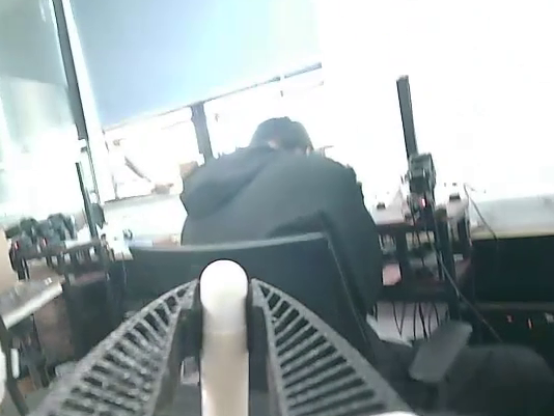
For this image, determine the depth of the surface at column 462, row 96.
1.65 m.
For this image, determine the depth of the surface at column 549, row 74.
1.51 m.
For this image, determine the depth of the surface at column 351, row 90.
1.86 m.
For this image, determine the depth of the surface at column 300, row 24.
1.98 m.
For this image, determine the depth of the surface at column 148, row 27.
2.45 m.
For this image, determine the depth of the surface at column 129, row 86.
2.60 m.
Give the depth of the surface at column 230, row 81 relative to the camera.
2.23 m.
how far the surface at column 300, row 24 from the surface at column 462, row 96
0.74 m.
